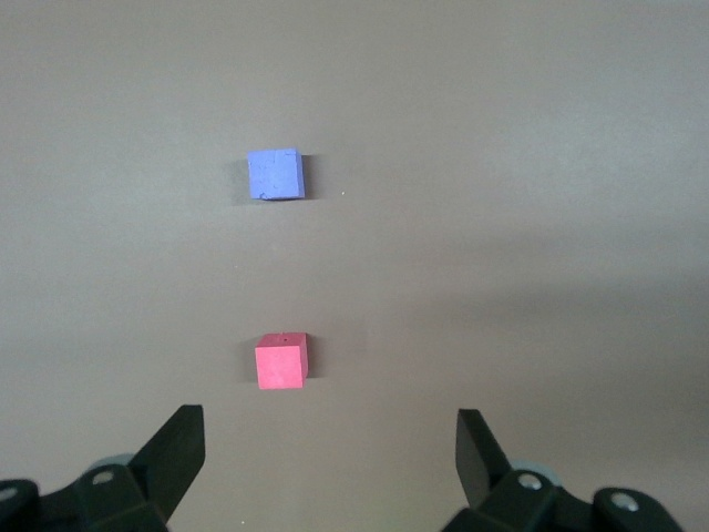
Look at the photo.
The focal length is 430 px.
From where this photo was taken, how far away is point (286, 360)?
57.1 cm
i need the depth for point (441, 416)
64.2 cm
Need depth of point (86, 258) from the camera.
61.0 cm
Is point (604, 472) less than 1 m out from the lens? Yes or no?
yes
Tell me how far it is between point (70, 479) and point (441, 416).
58.0 cm
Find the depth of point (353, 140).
58.6 cm
